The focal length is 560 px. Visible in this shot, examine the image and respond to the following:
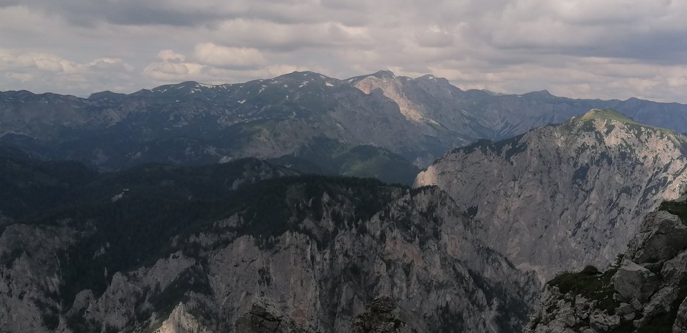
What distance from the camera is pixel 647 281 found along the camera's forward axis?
4317cm

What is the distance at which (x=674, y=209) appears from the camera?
167ft

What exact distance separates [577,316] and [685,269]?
949 cm

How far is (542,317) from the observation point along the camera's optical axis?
50.8 m

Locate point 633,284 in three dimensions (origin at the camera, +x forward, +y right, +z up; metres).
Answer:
(43.53, 24.09, -9.78)

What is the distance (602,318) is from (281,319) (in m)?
36.5

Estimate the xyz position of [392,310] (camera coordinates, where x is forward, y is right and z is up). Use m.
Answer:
(65.50, 5.95, -16.96)

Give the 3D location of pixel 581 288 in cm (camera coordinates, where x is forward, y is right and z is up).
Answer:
(4949, 2214, -1134)

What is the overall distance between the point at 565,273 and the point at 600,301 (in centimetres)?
998

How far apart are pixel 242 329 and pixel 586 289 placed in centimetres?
3765

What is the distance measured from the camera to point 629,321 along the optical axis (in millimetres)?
41497

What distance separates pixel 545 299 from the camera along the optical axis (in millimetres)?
54191

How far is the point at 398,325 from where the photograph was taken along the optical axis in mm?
62446

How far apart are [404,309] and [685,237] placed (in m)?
37.8

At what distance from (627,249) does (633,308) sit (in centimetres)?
1195

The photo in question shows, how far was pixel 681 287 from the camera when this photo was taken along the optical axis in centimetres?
4138

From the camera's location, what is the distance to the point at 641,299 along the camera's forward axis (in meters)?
42.8

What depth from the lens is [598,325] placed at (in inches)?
1654
